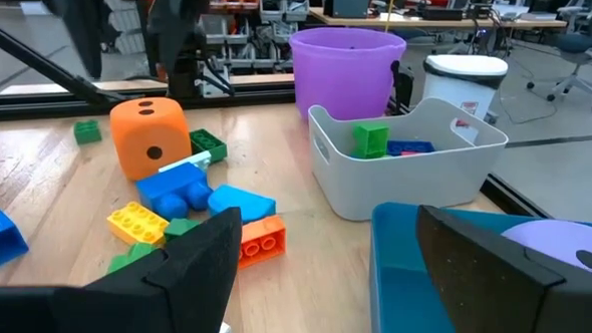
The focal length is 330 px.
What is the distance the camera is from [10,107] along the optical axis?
20.70 inches

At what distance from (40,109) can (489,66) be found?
6.660 ft

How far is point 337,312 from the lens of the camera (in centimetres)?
25.5

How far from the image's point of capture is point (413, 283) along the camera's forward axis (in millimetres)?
279

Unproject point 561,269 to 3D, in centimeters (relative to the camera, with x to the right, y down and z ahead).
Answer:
(5.2, 2.0, 6.3)

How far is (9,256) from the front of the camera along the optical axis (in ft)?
0.947

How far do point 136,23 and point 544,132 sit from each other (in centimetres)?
317.1

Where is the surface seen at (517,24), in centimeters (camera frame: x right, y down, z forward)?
(154.6, -99.1, 223.3)

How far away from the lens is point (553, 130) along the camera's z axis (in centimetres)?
249.5

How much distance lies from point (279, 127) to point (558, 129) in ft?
9.474

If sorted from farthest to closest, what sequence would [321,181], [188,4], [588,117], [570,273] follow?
[588,117], [321,181], [188,4], [570,273]

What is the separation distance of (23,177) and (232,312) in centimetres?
33.7

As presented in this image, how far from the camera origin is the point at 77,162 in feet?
1.400

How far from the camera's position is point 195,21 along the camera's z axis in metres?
0.251

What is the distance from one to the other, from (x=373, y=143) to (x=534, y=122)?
2.898m

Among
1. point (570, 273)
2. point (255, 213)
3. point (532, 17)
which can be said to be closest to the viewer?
point (570, 273)

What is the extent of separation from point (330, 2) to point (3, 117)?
1.969 metres

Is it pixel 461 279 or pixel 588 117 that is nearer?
pixel 461 279

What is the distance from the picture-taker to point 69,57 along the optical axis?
134.15 inches

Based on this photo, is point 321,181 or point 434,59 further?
point 434,59

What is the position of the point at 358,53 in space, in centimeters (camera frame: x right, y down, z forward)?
(8.3, -15.0, 43.0)

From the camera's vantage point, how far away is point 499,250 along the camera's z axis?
0.071 meters
